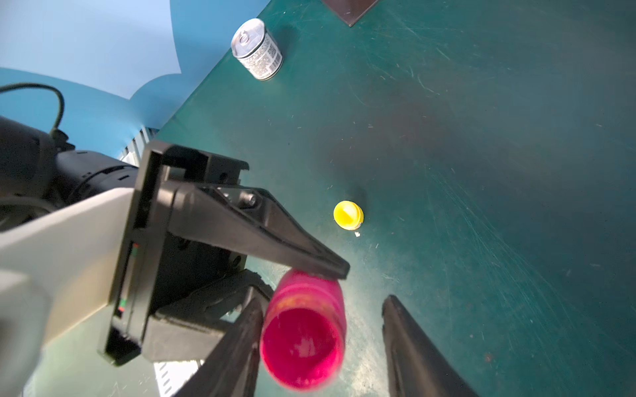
<question>Tell me if the yellow container at 347,212 is wider than 2 centimeters.
A. Yes B. No</question>
<answer>A</answer>
<question>Tell me the distance between the camera and the yellow container at 347,212.
A. 45.3 centimeters B. 27.9 centimeters</question>
<answer>B</answer>
